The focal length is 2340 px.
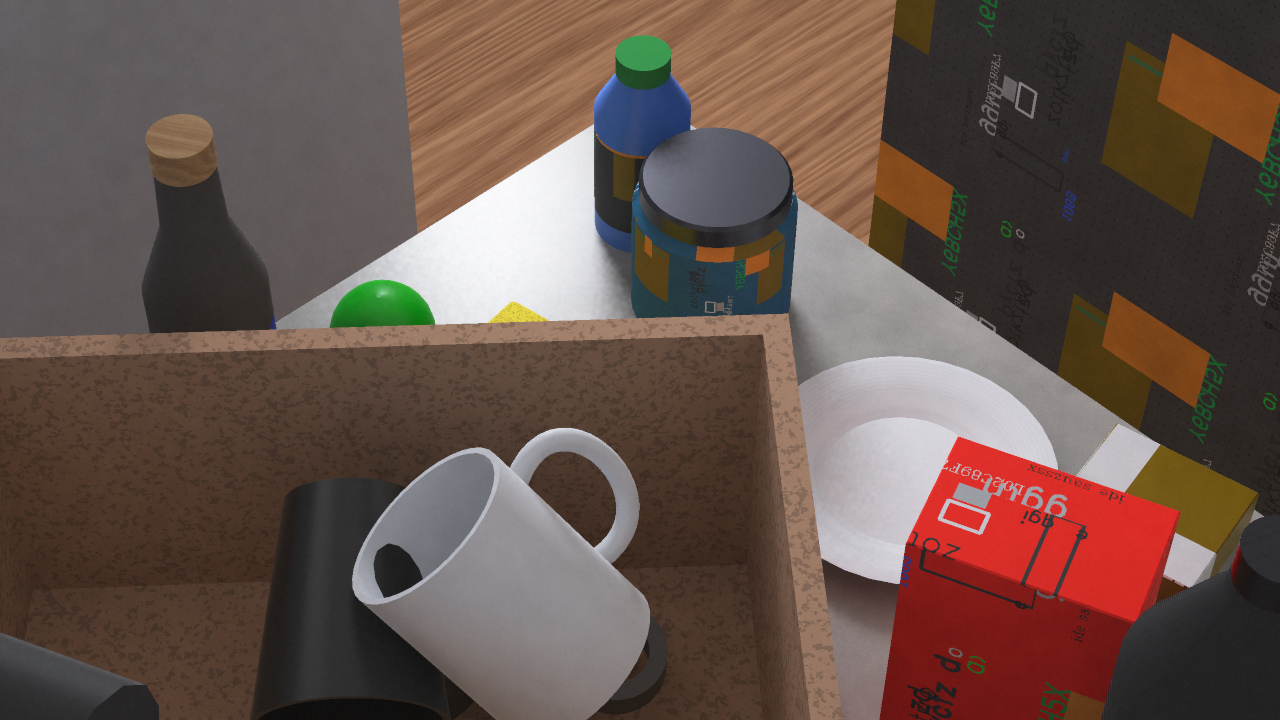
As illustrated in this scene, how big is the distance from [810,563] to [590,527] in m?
0.206

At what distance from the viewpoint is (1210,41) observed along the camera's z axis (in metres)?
1.411

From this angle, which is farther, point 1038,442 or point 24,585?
point 1038,442

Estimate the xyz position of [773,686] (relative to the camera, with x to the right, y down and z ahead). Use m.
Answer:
(0.060, 0.147, 1.055)

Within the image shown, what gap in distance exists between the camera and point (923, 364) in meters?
1.252

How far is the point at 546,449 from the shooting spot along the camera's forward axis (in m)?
0.981

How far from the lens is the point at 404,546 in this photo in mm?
1004

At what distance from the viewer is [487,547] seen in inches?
36.85

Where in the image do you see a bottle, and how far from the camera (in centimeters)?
(632, 129), 126.5 centimeters

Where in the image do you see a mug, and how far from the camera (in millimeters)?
(513, 583), 943 millimeters

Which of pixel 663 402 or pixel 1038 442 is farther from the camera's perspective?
pixel 1038 442

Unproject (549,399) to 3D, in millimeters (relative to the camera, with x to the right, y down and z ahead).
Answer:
(-42, 18, 1076)

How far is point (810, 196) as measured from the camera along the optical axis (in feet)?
7.757

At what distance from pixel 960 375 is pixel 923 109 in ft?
1.440

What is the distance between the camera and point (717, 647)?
1.138 meters

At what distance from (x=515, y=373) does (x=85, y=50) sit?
50.4cm

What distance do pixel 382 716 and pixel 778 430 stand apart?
21.6 centimetres

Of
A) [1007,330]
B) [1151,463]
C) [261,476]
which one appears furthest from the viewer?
[1007,330]

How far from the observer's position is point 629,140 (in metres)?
1.268
